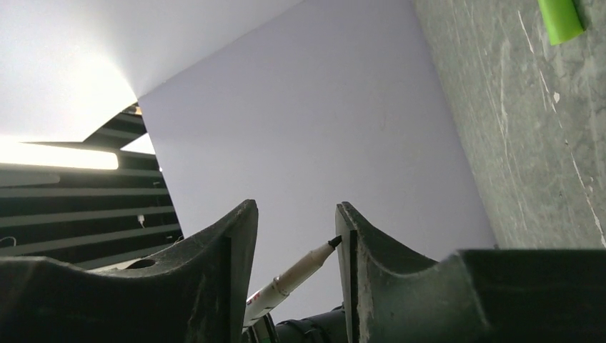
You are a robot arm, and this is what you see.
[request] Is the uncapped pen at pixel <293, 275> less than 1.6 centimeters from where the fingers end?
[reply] No.
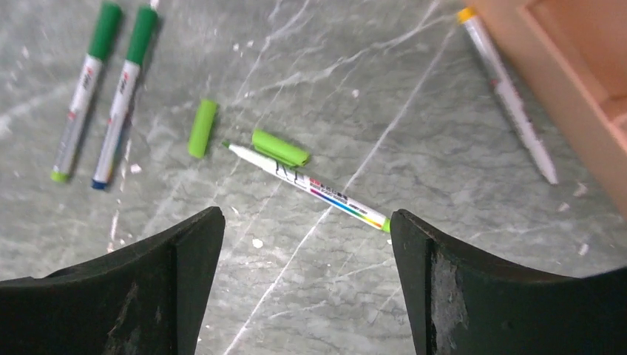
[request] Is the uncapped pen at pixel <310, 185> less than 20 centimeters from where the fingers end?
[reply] Yes.
